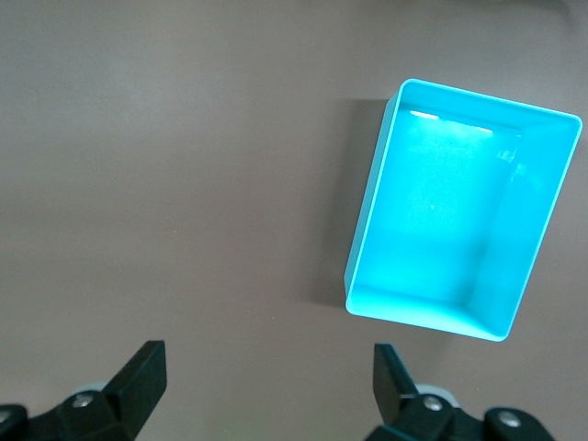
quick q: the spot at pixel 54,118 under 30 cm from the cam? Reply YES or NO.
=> NO
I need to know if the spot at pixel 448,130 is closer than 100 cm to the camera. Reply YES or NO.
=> YES
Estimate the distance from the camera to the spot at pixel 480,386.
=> 63.1 cm
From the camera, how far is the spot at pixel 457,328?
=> 51.7 cm
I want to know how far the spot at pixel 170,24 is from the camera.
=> 51.7 cm
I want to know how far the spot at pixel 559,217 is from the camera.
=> 57.3 cm
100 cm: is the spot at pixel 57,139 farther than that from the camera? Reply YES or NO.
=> NO
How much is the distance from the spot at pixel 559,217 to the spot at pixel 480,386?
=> 32.4 cm
